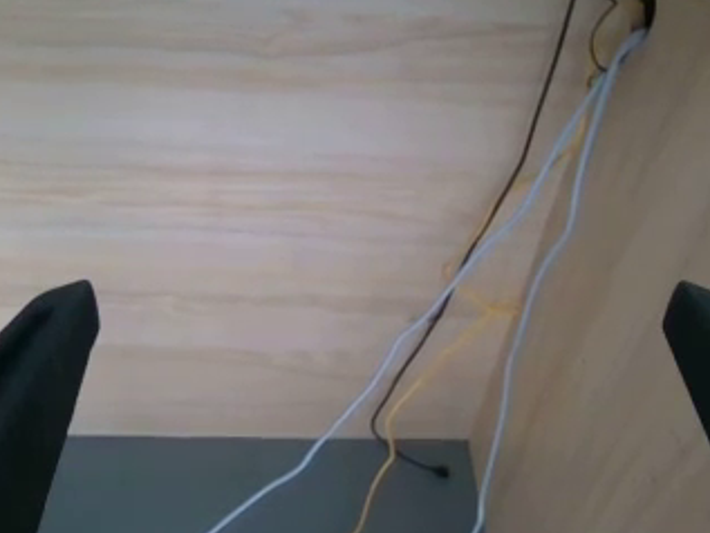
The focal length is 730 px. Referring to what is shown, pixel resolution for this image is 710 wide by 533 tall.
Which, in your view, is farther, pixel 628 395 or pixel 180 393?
pixel 180 393

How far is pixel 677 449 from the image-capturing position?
0.658 metres

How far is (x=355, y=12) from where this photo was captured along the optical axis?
2.571 ft

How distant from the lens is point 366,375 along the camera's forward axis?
1.135m

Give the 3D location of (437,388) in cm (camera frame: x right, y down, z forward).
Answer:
(12.8, 19.1, 116.1)

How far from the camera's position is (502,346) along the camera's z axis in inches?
43.28

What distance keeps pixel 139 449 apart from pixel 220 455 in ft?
0.419

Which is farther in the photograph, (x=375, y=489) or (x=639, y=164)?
(x=375, y=489)

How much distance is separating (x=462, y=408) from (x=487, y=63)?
57.6 centimetres

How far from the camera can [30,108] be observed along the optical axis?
83.0 centimetres

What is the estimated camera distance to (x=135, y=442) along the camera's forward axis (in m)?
1.188

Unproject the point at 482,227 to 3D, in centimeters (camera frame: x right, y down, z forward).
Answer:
(16.0, -4.5, 96.7)

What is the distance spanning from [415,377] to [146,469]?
1.444ft

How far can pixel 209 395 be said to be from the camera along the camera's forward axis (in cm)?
115.0

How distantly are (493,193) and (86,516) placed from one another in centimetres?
74.4

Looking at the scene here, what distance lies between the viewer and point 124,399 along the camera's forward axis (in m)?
1.145

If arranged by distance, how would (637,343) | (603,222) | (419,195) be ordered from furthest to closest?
(419,195) → (603,222) → (637,343)

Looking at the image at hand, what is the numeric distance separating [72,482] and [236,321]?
38.2 centimetres

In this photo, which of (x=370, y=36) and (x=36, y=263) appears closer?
(x=370, y=36)

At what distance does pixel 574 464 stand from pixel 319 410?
451mm

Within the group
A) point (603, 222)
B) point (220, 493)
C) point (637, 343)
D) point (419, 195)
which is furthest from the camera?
point (220, 493)

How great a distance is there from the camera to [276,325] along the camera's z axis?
1060mm

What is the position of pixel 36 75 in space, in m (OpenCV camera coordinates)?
(-0.329, -0.196, 0.806)
